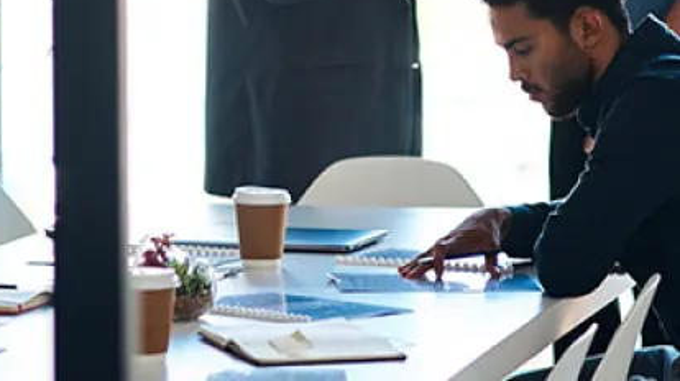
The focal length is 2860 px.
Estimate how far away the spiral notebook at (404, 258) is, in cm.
422.1
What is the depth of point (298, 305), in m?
3.631
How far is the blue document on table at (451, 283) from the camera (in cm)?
394.7
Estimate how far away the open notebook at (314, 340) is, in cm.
324.7
